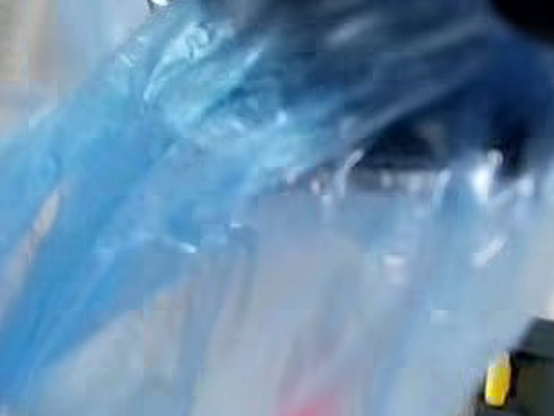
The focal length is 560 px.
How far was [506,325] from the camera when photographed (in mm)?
121

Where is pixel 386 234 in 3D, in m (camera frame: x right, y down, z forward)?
(0.023, 0.005, 0.115)

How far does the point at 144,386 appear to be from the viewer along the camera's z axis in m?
0.157

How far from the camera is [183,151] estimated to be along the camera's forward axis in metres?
0.110

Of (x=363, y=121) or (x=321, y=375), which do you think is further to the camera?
(x=321, y=375)

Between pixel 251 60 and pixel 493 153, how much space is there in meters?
0.050

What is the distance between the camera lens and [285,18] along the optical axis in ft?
0.327

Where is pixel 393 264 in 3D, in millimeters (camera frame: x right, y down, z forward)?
(25, 12, 117)

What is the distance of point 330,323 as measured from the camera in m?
0.127

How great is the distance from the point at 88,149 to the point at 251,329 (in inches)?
2.13

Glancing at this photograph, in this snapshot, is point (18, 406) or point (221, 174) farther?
point (18, 406)

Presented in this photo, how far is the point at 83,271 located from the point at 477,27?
86mm

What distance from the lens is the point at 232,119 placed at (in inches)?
4.22

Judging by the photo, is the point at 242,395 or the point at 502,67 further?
the point at 242,395

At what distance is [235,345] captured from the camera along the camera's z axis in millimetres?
139

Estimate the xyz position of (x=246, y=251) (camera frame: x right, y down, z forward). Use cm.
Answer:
(-0.6, 0.9, 12.1)

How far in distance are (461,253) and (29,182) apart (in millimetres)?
84

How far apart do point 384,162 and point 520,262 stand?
38mm

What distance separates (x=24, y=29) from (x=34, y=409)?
56.5 centimetres

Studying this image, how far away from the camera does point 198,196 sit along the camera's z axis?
0.112 metres

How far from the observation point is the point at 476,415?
1.089 m

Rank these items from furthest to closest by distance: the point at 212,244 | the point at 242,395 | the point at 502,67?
the point at 242,395 > the point at 212,244 > the point at 502,67

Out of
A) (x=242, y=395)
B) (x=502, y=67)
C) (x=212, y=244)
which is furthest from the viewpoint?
(x=242, y=395)
